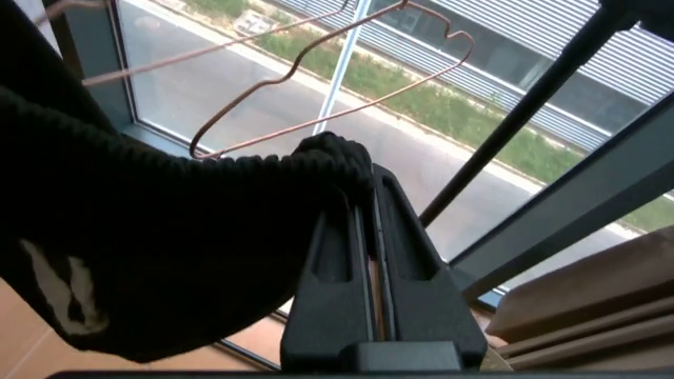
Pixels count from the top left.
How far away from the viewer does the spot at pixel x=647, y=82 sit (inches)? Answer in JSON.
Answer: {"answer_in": 25.9}
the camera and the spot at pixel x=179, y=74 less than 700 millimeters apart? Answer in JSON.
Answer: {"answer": false}
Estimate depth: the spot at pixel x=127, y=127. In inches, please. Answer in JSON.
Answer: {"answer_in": 46.1}
